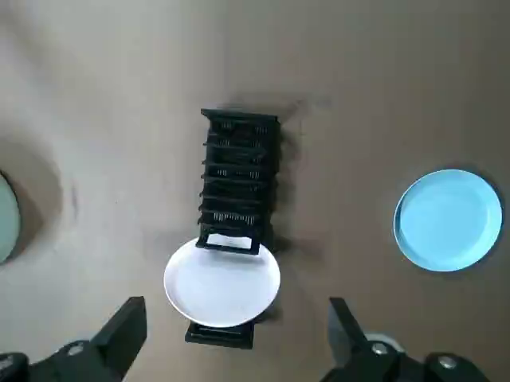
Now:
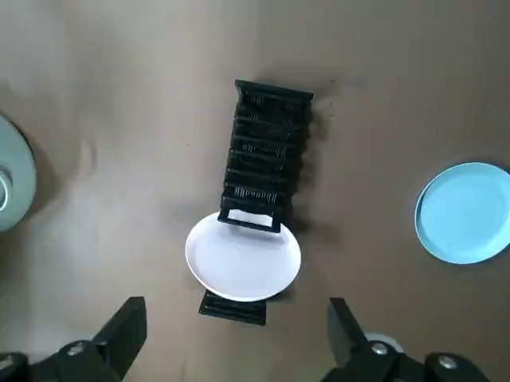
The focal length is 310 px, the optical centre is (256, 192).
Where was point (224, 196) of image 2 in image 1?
[201, 223]
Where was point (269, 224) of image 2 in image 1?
[248, 246]
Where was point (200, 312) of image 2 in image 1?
[186, 340]
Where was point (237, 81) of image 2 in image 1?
[202, 110]
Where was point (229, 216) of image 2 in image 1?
[208, 242]
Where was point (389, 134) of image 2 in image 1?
[360, 148]
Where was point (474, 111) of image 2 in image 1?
[441, 120]
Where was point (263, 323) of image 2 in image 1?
[250, 347]
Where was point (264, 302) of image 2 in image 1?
[250, 325]
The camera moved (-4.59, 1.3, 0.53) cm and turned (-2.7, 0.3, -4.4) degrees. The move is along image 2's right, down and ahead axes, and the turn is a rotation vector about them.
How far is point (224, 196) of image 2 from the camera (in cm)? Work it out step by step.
Match in image 1: (201, 223)
Lens distortion: small
Corrected for the turn = (201, 223) rotated by (2.7, -0.3, 4.4) degrees = (198, 204)
Parallax in x = 198 − 224 = -26 px
Pixels from centre = 198 − 256 = -58 px
Depth = (focal length × move right − pixels from centre × move ahead) ÷ parallax = (310 × (-4.59) − (-58) × 0.53) ÷ (-26) = (-1422.9 − (-30.74)) ÷ (-26) = -1392.16 ÷ (-26) = 53.5 cm
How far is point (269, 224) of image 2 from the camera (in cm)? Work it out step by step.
Match in image 1: (248, 246)
Lens distortion: small
Corrected for the turn = (248, 246) rotated by (2.7, -0.3, 4.4) degrees = (243, 230)
Parallax in x = 243 − 269 = -26 px
Pixels from centre = 243 − 256 = -13 px
Depth = (focal length × move right − pixels from centre × move ahead) ÷ parallax = (310 × (-4.59) − (-13) × 0.53) ÷ (-26) = (-1422.9 − (-6.89)) ÷ (-26) = -1416.01 ÷ (-26) = 54.5 cm
